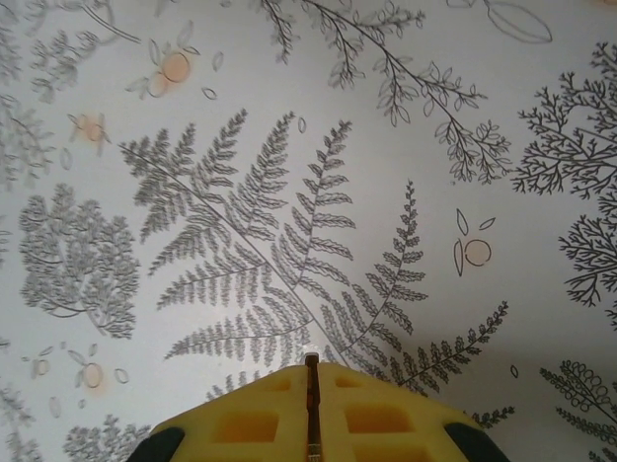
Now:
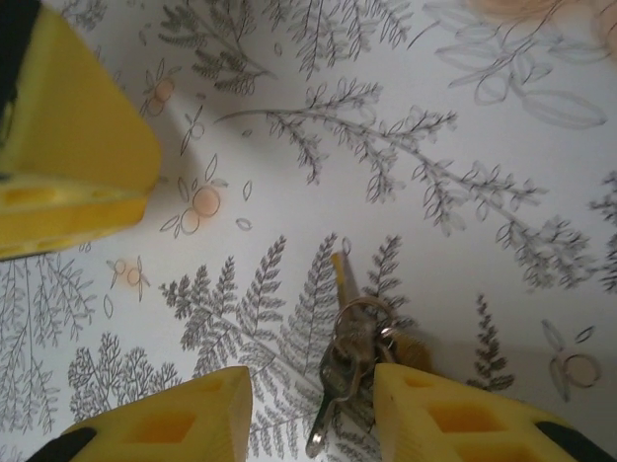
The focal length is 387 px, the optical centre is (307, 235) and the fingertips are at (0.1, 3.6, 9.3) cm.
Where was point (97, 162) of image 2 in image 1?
out of view
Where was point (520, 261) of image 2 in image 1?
[451, 155]
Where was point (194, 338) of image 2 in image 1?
[148, 195]
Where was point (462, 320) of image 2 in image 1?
[391, 202]
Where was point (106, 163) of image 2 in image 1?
out of view
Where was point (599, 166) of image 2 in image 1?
[536, 80]
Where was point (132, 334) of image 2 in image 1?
[88, 187]
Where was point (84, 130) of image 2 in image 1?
out of view
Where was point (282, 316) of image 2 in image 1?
[233, 183]
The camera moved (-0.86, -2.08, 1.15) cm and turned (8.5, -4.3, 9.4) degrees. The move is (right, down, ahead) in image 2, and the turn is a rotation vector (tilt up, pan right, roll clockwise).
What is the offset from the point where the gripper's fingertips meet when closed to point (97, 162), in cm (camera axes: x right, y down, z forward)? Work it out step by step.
Match in image 1: out of view, so can't triangulate
Depth ~ 8.0 cm
Right of the camera = (x - centre x) * depth / focal length = (97 - 307) * 8.0 / 387 = -4.3 cm
Down from the camera = (y - centre y) * depth / focal length = (162 - 235) * 8.0 / 387 = -1.5 cm
From the fingertips = (right, down, depth) - fingertips = (-4.3, -1.5, 8.0) - (0.1, 3.6, 9.3) = (-4.4, -5.1, -1.3) cm
Between the fingers? no
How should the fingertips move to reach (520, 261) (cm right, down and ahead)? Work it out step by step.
Match in image 1: (451, 155)
Lens distortion: small
Corrected for the turn = (451, 155) rotated by (-8.5, 4.3, -9.4) degrees = (470, 187)
Disparity in y = 187 - 261 = -74 px
Pixels from centre = 187 - 235 = -48 px
Depth = (focal length * move down - pixels from centre * move ahead) / disparity = (387 * (-2.08) - (-48) * 1.15) / (-74) = (-804.96 - (-55.2)) / (-74) = -749.76 / (-74) = 10.1 cm
Right of the camera = (x - centre x) * depth / focal length = (520 - 307) * 10.1 / 387 = 5.6 cm
Down from the camera = (y - centre y) * depth / focal length = (261 - 235) * 10.1 / 387 = 0.7 cm
From the fingertips = (right, down, depth) - fingertips = (5.6, 0.7, 10.1) - (0.1, 3.6, 9.3) = (5.5, -2.9, 0.8) cm
Between the fingers? no
